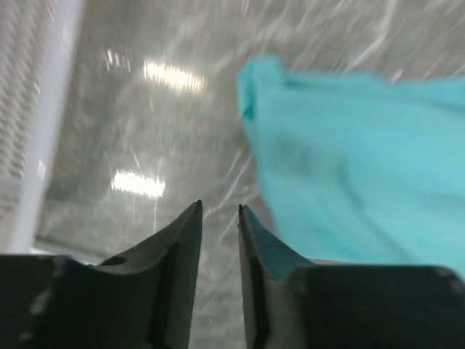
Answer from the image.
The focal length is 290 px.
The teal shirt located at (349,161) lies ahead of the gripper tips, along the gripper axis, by 5.0 inches.
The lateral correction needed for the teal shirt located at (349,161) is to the right.
